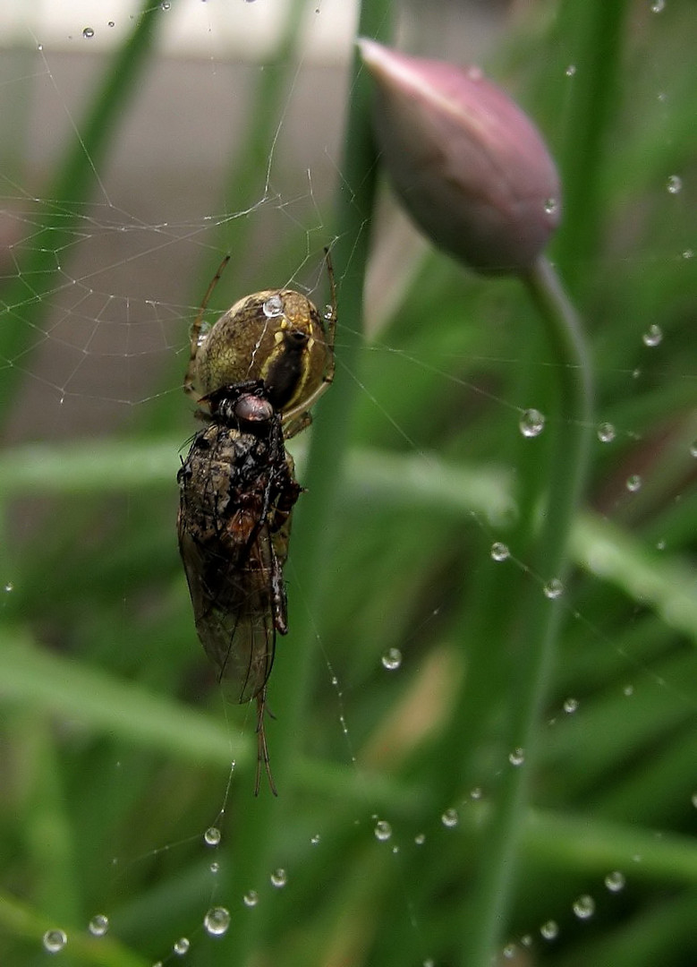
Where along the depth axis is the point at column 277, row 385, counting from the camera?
0.062 metres
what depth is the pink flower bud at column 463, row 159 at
0.055 metres
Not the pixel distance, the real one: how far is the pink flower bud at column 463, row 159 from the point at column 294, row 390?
0.012 metres
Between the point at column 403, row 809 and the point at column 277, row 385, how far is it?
0.030 metres
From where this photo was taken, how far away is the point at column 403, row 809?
0.082 metres
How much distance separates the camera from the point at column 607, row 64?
0.064 metres
